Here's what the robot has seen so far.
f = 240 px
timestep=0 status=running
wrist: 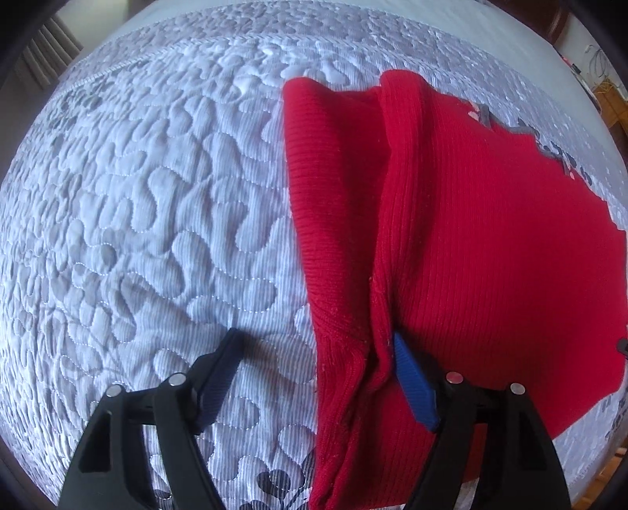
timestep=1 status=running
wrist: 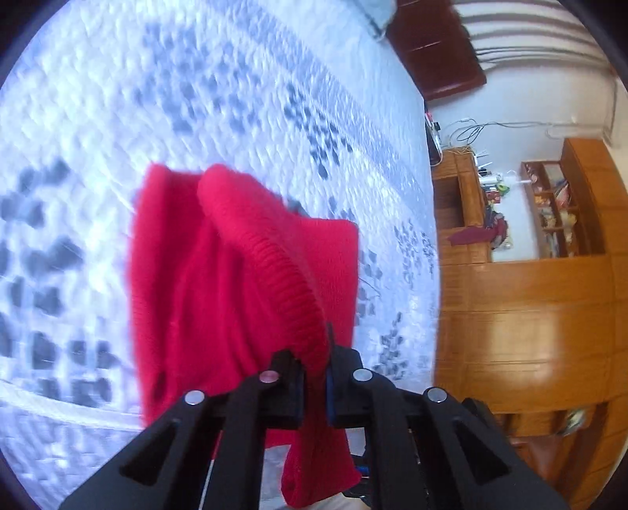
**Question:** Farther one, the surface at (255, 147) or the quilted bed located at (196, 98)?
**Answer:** The surface at (255, 147)

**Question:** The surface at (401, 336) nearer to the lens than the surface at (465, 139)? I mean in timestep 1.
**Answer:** Yes

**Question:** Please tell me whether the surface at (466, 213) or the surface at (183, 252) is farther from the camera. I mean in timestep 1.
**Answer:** The surface at (466, 213)

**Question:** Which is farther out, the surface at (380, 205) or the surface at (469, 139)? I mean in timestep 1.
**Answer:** The surface at (469, 139)

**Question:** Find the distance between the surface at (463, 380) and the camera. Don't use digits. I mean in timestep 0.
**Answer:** Seven centimetres

